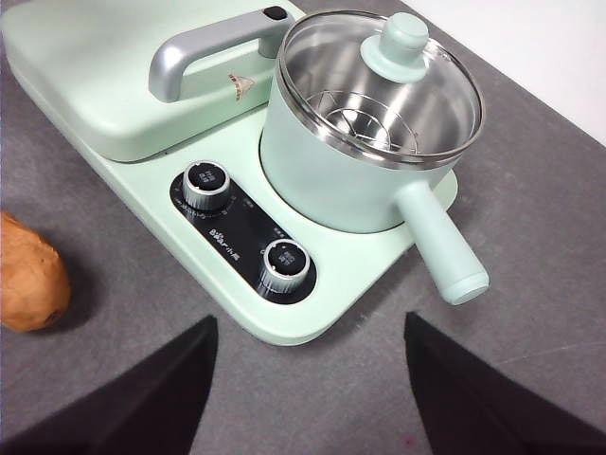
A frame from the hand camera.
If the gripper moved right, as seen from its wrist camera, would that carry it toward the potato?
no
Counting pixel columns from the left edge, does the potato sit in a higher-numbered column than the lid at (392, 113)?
no
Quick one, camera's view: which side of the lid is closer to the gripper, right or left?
left
